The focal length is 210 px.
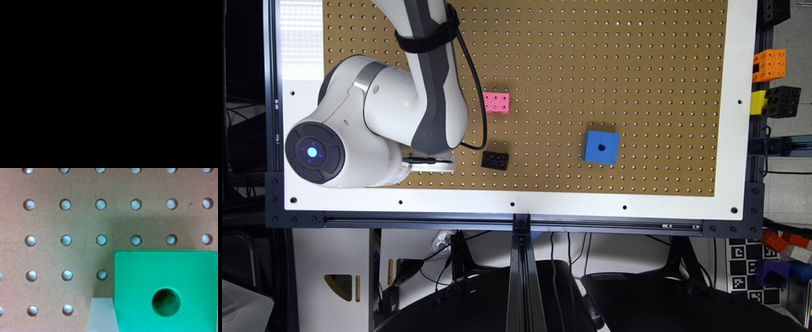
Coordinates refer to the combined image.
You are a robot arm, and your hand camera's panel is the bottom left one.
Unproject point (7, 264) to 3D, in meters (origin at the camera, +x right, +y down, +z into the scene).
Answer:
(-0.073, 0.011, 0.150)

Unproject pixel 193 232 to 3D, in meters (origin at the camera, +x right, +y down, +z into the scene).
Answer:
(0.060, -0.012, 0.150)

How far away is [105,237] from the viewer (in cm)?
15.1

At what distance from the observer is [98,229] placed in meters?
0.149

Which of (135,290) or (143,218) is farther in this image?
(143,218)

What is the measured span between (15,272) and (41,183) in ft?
0.217

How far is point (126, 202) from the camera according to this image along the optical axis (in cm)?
14.8

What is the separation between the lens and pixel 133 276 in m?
0.047

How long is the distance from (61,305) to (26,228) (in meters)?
0.060

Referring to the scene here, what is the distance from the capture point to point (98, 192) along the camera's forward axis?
0.148 meters

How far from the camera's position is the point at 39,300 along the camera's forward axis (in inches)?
6.00

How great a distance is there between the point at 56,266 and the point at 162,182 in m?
0.096

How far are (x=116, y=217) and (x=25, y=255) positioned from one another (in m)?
0.070

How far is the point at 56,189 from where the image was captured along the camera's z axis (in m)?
0.147

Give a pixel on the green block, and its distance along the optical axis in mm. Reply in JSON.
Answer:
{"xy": [163, 287], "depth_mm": 50}

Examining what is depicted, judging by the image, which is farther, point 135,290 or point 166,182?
point 166,182

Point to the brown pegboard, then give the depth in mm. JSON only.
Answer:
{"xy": [68, 222], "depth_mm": 149}

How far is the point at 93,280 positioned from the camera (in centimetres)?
15.2
